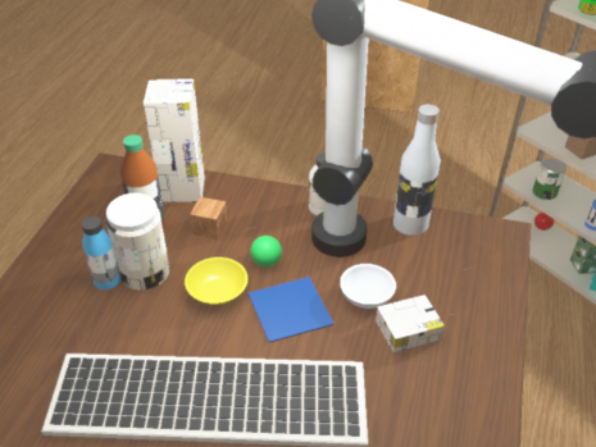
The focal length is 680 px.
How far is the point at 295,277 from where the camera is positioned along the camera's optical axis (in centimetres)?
111.9

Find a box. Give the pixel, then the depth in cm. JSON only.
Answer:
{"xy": [174, 138], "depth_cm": 116.6}

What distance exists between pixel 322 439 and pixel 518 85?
1.628 ft

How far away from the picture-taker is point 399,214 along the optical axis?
1.182 m

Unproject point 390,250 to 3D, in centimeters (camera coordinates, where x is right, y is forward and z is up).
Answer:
(15.4, 116.7, -4.6)

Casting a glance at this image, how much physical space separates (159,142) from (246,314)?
0.342 m

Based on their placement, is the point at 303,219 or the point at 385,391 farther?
the point at 303,219

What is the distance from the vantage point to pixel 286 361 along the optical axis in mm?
975

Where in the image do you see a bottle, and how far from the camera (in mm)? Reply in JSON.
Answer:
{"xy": [99, 254], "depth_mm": 1042}

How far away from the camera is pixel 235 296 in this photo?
1.048 meters

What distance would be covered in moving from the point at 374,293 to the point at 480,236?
0.233 metres

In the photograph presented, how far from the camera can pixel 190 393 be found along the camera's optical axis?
0.932m

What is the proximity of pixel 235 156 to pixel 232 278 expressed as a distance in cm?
165.9

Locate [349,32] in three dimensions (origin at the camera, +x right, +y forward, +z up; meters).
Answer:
(0.064, 0.889, 0.242)

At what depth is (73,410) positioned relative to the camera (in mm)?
905

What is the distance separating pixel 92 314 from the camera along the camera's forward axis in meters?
1.055

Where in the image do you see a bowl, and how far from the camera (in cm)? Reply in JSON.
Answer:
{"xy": [215, 281], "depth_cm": 110.6}

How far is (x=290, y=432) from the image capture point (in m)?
0.888
